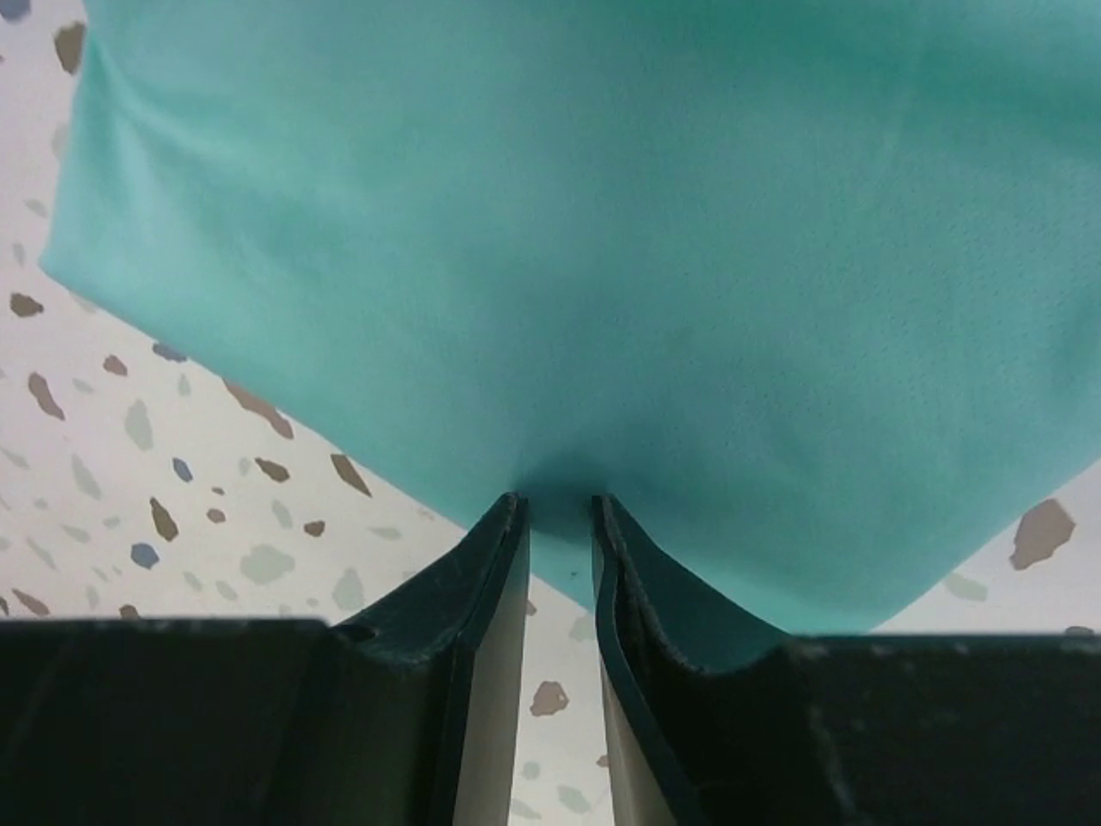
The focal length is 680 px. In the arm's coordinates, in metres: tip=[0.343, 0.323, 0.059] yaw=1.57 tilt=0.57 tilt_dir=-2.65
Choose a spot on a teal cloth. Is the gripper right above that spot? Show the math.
Teal cloth: pixel (735, 265)
Where the gripper would land: (579, 471)
Gap right in the image ≈ 0.033 m
Gap up in the image ≈ 0.051 m
Image right, in the arm's axes = (cos(yaw), sin(yaw)) = (cos(1.57), sin(1.57)) = (0.001, 1.000)
Image up, in the arm's axes = (-sin(yaw), cos(yaw)) = (-1.000, 0.001)
Move = gap right * image right + gap up * image up = 0.033 * (0.001, 1.000) + 0.051 * (-1.000, 0.001) = (-0.051, 0.033) m
Goal = tip + move = (0.343, 0.323) + (-0.051, 0.033) = (0.292, 0.356) m
Distance to move = sqrt((-0.051)^2 + 0.033^2) = 0.061 m
Lined up (within 0.02 m)? 0.061 >= 0.02, so no
